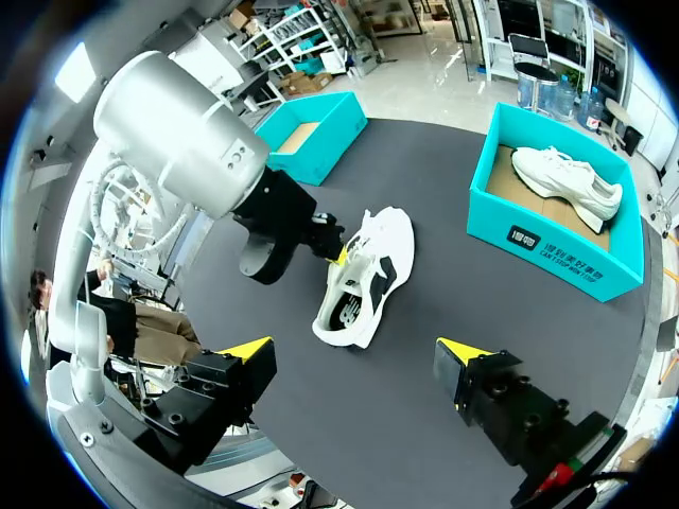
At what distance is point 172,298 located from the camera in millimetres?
1522

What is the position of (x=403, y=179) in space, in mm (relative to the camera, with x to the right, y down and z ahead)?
(117, -200, 516)

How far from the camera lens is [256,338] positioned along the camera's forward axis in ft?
1.70

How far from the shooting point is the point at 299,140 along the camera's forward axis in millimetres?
769

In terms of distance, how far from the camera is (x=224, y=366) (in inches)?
2.59

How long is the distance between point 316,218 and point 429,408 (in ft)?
1.21

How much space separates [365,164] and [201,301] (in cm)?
74.5

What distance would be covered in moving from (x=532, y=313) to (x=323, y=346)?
1.389ft

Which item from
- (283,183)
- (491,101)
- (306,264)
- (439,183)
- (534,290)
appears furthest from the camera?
(491,101)

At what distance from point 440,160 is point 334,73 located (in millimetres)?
3560

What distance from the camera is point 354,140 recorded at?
0.64 metres

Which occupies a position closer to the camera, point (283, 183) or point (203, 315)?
point (283, 183)

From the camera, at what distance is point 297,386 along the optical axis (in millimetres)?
430

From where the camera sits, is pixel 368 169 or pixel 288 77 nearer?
pixel 368 169

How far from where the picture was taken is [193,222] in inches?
42.25

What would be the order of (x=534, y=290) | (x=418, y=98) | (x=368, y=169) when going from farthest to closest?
(x=418, y=98)
(x=368, y=169)
(x=534, y=290)

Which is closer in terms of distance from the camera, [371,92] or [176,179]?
[176,179]

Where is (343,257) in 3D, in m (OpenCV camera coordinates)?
(-0.019, -0.006, 0.338)

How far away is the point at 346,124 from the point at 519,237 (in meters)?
0.56

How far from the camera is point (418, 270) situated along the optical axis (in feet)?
1.40

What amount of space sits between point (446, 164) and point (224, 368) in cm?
57.2

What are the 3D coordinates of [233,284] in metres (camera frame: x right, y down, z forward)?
(-0.383, 0.075, 0.625)

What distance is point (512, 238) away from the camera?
31.8cm
